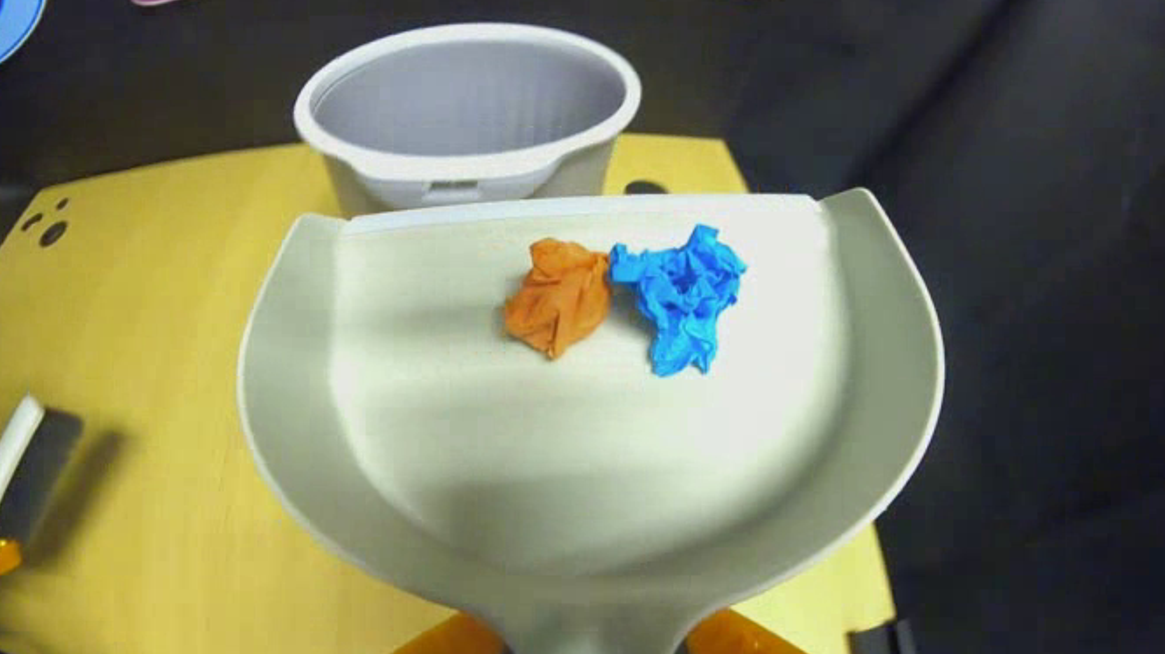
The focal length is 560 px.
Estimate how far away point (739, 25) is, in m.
0.435
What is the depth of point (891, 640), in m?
0.330
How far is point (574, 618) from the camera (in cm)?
11.2
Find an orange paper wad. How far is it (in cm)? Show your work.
Pixel: (558, 296)
Opposite edges: (520, 280), (604, 319)
Apparent span = √((604 − 520)² + (319 − 280)²) = 93 px
True span ≈ 3.1 cm
Depth = focal length × true span ÷ apparent span = 560 × 3.1 ÷ 93 = 18.7 cm
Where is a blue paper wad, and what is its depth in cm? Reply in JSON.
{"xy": [681, 292], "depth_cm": 17.8}
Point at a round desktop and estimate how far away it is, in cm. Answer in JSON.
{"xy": [153, 408], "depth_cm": 37.3}
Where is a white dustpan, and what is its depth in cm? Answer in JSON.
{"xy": [555, 443], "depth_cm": 16.6}
